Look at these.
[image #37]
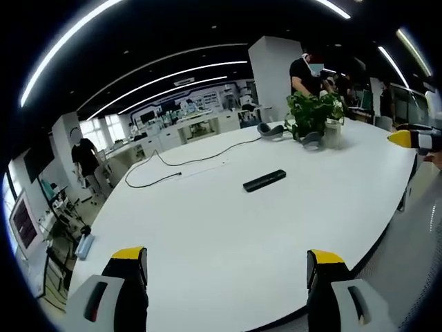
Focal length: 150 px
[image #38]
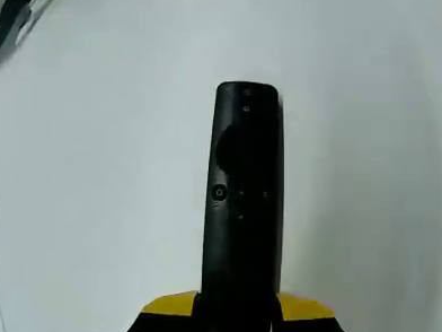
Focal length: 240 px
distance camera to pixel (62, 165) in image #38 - 16.7 centimetres
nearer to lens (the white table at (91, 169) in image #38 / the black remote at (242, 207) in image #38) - The black remote
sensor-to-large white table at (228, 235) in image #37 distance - 30.9 centimetres
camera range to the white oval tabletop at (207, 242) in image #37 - 30.2 centimetres
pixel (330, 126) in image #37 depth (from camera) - 52.4 centimetres
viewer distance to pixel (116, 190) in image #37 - 65.7 centimetres
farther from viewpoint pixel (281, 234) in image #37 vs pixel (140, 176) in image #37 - Pixel (140, 176) in image #37
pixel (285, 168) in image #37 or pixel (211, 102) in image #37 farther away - Pixel (211, 102) in image #37
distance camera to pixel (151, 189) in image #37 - 57.6 centimetres
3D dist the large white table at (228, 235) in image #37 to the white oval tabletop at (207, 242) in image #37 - 4.9 centimetres
